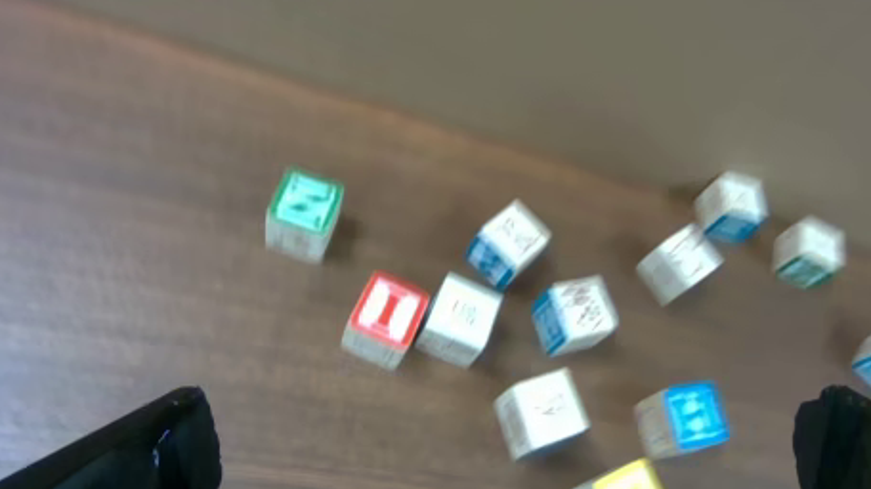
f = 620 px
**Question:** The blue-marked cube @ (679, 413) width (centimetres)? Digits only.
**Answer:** 3.2

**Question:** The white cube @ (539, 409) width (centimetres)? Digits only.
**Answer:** 4.1

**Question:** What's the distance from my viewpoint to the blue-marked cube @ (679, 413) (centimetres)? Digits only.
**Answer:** 31.3

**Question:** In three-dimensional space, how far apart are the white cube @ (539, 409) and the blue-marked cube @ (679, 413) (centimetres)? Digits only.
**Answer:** 7.6

